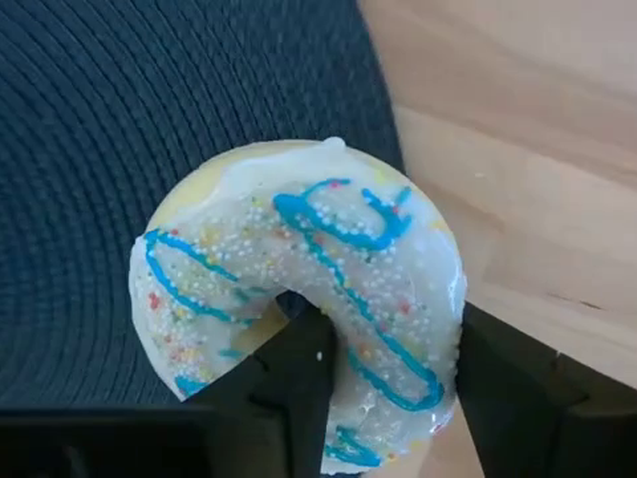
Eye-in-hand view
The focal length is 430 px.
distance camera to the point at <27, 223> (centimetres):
12.4
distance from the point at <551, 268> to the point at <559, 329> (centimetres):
1.9
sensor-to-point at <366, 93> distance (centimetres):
10.5
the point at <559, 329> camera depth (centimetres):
11.8
